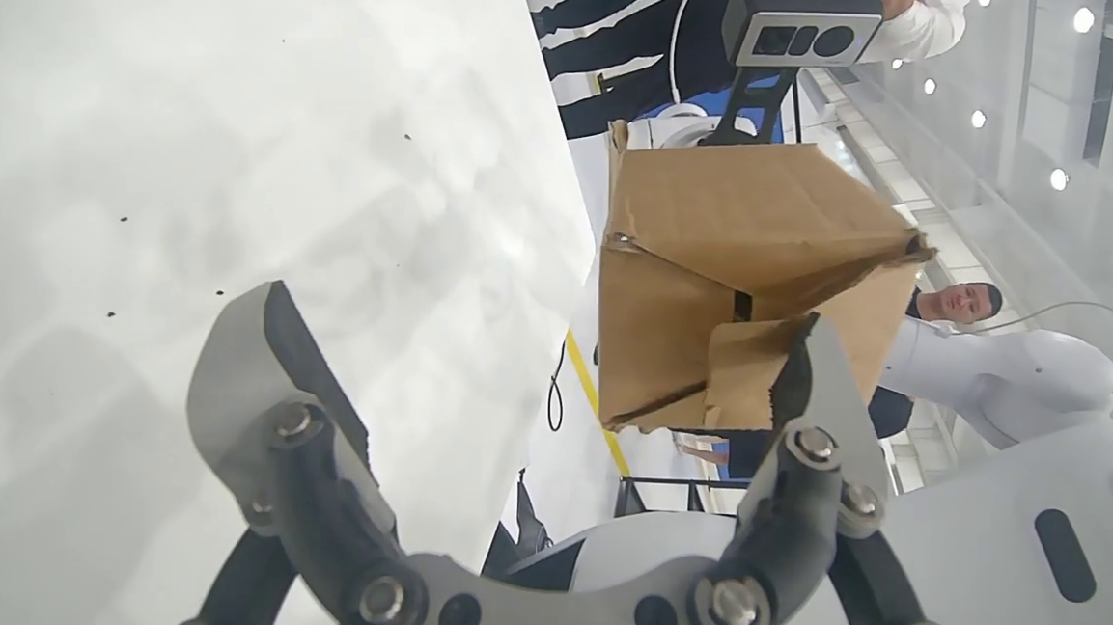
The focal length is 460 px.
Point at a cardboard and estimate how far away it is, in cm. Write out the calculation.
Position in the image: (720, 243)
Opposite edges: (600, 274), (909, 296)
Apparent size = √((909 - 600)² + (296 - 274)²) = 310 px
True size ≈ 8.7 cm
Distance from the camera = focal length × true size / apparent size = 460 × 8.7 / 310 = 12.9 cm
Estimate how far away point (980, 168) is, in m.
4.475
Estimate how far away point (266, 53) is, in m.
0.256
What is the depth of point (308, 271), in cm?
27.2
